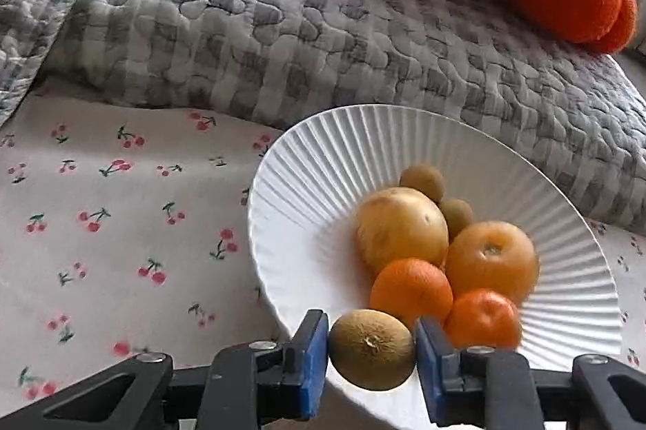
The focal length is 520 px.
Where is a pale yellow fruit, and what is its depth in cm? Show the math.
Location: (372, 349)
Edge pixels: (371, 310), (371, 389)
Size in pixels = 389 − 310 = 79 px
Physical size ≈ 2.2 cm
Depth = focal length × physical size ÷ size in pixels = 520 × 2.2 ÷ 79 = 14.5 cm
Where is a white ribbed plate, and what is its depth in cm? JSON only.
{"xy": [310, 185], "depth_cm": 26.3}
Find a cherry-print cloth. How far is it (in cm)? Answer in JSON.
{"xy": [92, 240], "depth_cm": 22.7}
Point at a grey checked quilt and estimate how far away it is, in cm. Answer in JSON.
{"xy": [261, 29], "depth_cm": 29.9}
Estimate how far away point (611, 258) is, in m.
0.36
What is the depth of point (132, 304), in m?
0.22
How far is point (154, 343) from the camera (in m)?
0.21
